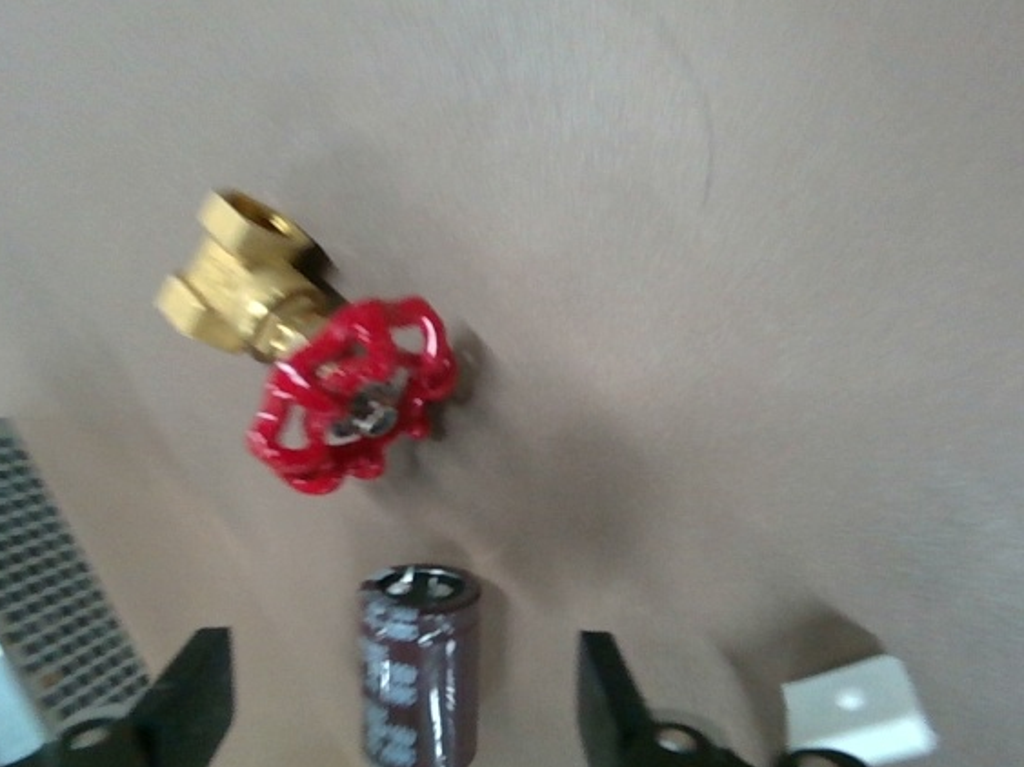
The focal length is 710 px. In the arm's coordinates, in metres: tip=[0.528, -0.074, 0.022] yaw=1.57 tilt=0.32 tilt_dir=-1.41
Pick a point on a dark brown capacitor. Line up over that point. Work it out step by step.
Dark brown capacitor: at (419, 609)
Spot straight below the gripper: (403, 679)
Error right in the image ≈ 0.003 m
Error up in the image ≈ 0.017 m
Image right, in the arm's axes = (cos(yaw), sin(yaw)) = (cos(1.57), sin(1.57)) = (0.001, 1.000)
Image up, in the arm's axes = (-sin(yaw), cos(yaw)) = (-1.000, 0.001)
Move = error right × image right + error up × image up = 0.003 × (0.001, 1.000) + 0.017 × (-1.000, 0.001) = (-0.017, 0.003) m
New position = tip + move = (0.528, -0.074) + (-0.017, 0.003) = (0.511, -0.071) m
Distance to move = √((-0.017)² + 0.003²) = 0.017 m
Lined up before moving (within 0.02 m)? 0.017 < 0.02, so yes
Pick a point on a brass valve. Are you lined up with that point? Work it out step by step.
Brass valve: at (242, 297)
Spot straight below the gripper: (403, 679)
Error right in the image ≈ -0.039 m
Error up in the image ≈ 0.089 m
Image right, in the arm's axes = (cos(yaw), sin(yaw)) = (cos(1.57), sin(1.57)) = (0.001, 1.000)
Image up, in the arm's axes = (-sin(yaw), cos(yaw)) = (-1.000, 0.001)
Move = error right × image right + error up × image up = -0.039 × (0.001, 1.000) + 0.089 × (-1.000, 0.001) = (-0.089, -0.039) m
New position = tip + move = (0.528, -0.074) + (-0.089, -0.039) = (0.439, -0.113) m
Distance to move = √((-0.089)² + (-0.039)²) = 0.097 m
Lined up (within 0.02 m)? 0.097 ≥ 0.02, so no
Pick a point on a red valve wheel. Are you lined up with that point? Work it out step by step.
Red valve wheel: at (362, 388)
Spot straight below the gripper: (403, 679)
Error right in the image ≈ -0.002 m
Error up in the image ≈ 0.070 m
Image right, in the arm's axes = (cos(yaw), sin(yaw)) = (cos(1.57), sin(1.57)) = (0.001, 1.000)
Image up, in the arm's axes = (-sin(yaw), cos(yaw)) = (-1.000, 0.001)
Move = error right × image right + error up × image up = -0.002 × (0.001, 1.000) + 0.070 × (-1.000, 0.001) = (-0.070, -0.002) m
New position = tip + move = (0.528, -0.074) + (-0.070, -0.002) = (0.458, -0.076) m
Distance to move = √((-0.070)² + (-0.002)²) = 0.070 m
Lined up (within 0.02 m)? 0.070 ≥ 0.02, so no
